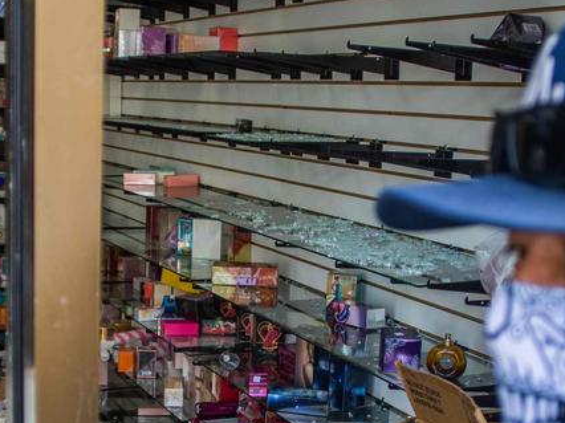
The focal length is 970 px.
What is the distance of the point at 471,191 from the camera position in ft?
1.93

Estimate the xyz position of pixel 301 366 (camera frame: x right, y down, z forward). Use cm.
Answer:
(7, 57, 355)

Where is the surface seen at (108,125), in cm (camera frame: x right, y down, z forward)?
(-100, -49, 549)

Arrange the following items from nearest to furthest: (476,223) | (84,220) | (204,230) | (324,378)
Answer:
(476,223) → (84,220) → (324,378) → (204,230)

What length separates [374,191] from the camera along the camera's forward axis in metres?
3.36

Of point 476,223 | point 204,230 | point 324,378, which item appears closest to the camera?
point 476,223

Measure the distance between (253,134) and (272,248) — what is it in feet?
1.56

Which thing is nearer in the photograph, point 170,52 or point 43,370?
point 43,370

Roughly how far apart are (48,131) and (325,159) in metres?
2.73

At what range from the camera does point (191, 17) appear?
15.9 feet

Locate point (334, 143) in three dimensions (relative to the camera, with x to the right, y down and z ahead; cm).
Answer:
(16, -22, 324)

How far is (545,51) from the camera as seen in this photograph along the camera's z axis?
24.5 inches

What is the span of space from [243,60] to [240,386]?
1257 mm

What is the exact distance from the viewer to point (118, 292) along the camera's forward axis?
4.96 metres

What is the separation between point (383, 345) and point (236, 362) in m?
1.02

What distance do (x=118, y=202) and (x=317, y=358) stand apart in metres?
2.58

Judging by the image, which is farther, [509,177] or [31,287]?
[31,287]

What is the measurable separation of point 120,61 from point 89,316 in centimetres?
428

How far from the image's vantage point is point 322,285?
147 inches

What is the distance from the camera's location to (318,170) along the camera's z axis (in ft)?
12.3

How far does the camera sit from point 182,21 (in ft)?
16.3

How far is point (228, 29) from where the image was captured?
4.20m

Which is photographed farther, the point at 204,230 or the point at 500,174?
the point at 204,230
